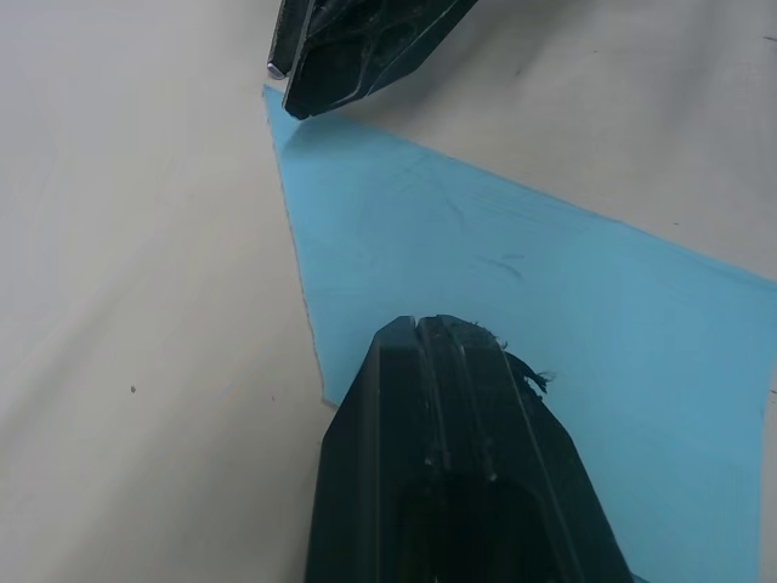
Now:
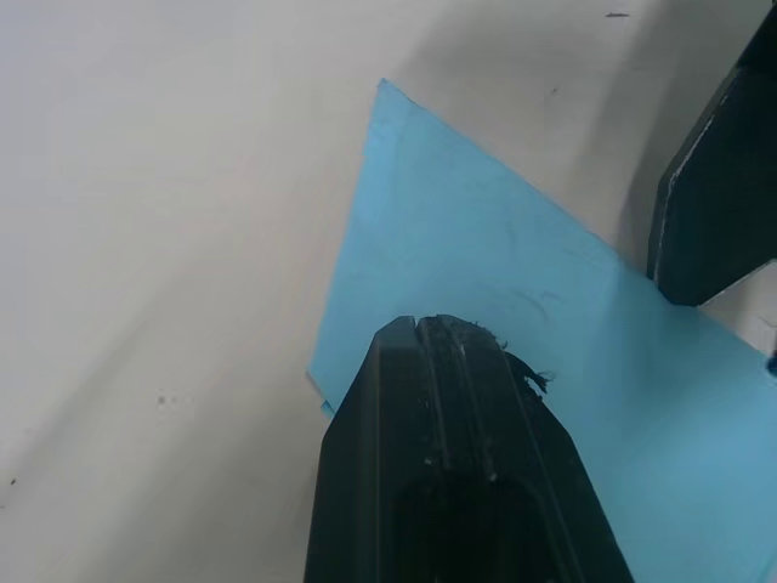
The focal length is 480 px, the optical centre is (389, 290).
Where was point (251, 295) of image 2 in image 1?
[210, 285]
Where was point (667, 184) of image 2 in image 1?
moved
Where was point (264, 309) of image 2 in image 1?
[223, 299]
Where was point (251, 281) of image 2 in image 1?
[210, 270]
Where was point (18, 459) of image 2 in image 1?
out of view
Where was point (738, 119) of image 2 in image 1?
moved
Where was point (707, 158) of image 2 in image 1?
moved
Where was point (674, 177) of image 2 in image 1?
moved
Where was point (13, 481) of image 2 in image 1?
out of view
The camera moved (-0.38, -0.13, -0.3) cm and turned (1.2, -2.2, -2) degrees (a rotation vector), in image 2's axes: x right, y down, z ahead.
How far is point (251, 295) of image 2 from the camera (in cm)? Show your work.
In image 1: (210, 285)
Lens distortion: small
With the camera's turn undone = (210, 285) rotated by (-1.2, 2.2, 2) degrees = (231, 289)
Parallax in x = 231 - 251 = -20 px
Pixels from centre = 231 - 389 = -158 px
Depth = (focal length · move right - pixels from centre · move ahead) / parallax = (480 · (-0.38) - (-158) · (-0.3)) / (-20) = (-182.4 - 47.4) / (-20) = -229.8 / (-20) = 11.5 cm
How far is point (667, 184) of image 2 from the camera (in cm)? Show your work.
In image 1: it moved, so can't triangulate
Depth by eye ≈ 9.2 cm
